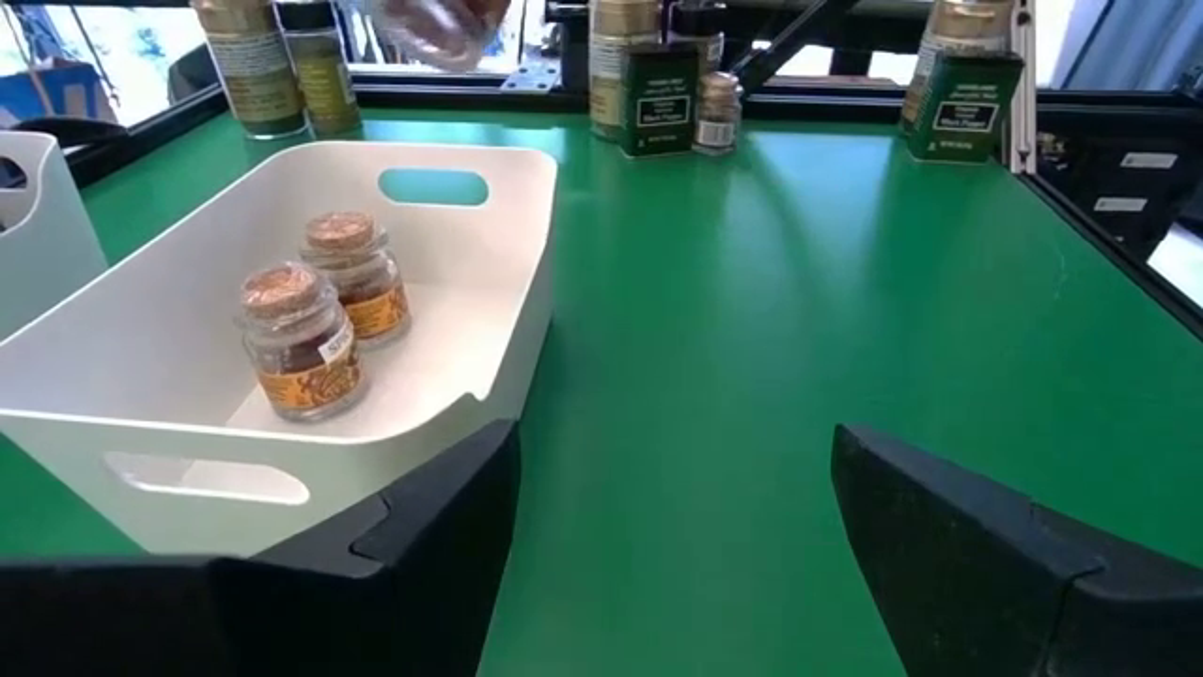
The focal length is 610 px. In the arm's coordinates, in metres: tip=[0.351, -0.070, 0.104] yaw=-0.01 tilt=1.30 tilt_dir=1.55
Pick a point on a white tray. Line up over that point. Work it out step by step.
White tray: at (143, 377)
Spot straight below the gripper: below the image
Error right in the image ~ -0.174 m
Error up in the image ~ 0.091 m
Image right, in the arm's axes = (cos(yaw), sin(yaw)) = (cos(-0.01), sin(-0.01)) = (1.000, -0.010)
Image up, in the arm's axes = (-sin(yaw), cos(yaw)) = (0.010, 1.000)
Move = error right * image right + error up * image up = -0.174 * (1.000, -0.010) + 0.091 * (0.010, 1.000) = (-0.173, 0.093) m
New position = tip + move = (0.351, -0.070) + (-0.173, 0.093) = (0.178, 0.023) m
Distance to move = sqrt((-0.173)**2 + 0.093**2) = 0.196 m
Lined up to begin with (within 0.02 m)? 0.196 >= 0.02, so no
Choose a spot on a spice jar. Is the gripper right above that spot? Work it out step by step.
Spice jar: at (297, 335)
Spot straight below the gripper: below the image
Error right in the image ~ -0.127 m
Error up in the image ~ 0.115 m
Image right, in the arm's axes = (cos(yaw), sin(yaw)) = (cos(-0.01), sin(-0.01)) = (1.000, -0.010)
Image up, in the arm's axes = (-sin(yaw), cos(yaw)) = (0.010, 1.000)
Move = error right * image right + error up * image up = -0.127 * (1.000, -0.010) + 0.115 * (0.010, 1.000) = (-0.126, 0.116) m
New position = tip + move = (0.351, -0.070) + (-0.126, 0.116) = (0.225, 0.046) m
Distance to move = sqrt((-0.126)**2 + 0.116**2) = 0.171 m
Lined up (within 0.02 m)? 0.171 >= 0.02, so no
